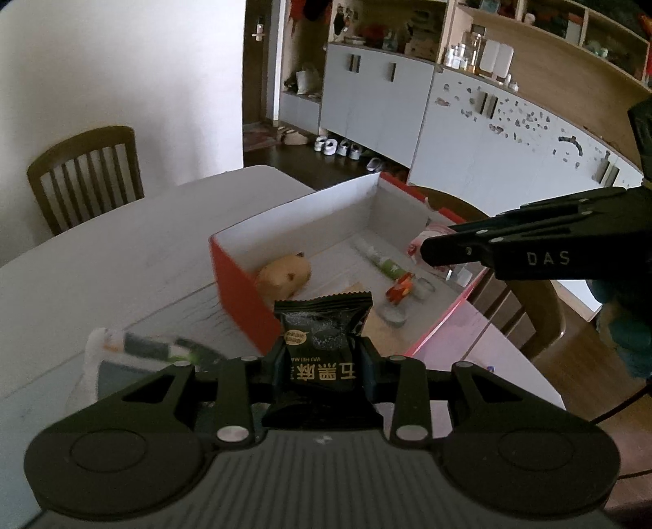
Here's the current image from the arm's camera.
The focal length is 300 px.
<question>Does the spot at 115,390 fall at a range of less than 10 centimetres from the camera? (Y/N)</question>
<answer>N</answer>
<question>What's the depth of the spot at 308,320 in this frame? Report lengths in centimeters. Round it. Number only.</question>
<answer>15</answer>
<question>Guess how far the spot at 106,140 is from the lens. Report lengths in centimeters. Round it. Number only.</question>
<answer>80</answer>
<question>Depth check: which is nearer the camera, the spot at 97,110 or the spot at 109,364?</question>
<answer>spot at 109,364</answer>
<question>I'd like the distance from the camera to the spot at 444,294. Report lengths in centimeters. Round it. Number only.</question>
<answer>42</answer>
